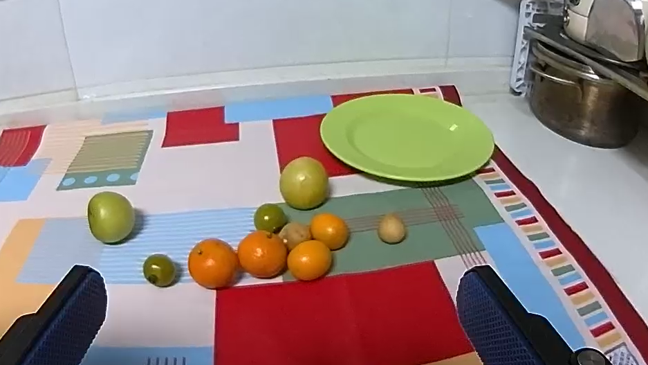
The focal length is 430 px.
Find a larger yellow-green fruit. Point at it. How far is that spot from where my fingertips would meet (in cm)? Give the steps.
Where the fingertips would meet: at (286, 257), depth ~ 12.9 cm
Larger yellow-green fruit: at (304, 184), depth ~ 40.6 cm
Forward = object depth - fingertip depth = 40.6 - 12.9 = 27.7 cm
Right of the fingertips ~ 2.0 cm
Down from the fingertips ~ 0.6 cm
Straight-line distance = sqrt(forward**2 + right**2 + down**2) = sqrt(27.7**2 + 2.0**2 + 0.6**2) = 27.8 cm
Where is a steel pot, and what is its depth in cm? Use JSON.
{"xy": [577, 103], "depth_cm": 48.4}
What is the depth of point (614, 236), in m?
0.339
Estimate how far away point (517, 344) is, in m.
0.073
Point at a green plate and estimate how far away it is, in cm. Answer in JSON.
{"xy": [393, 137], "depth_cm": 53.6}
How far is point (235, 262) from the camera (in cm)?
33.0
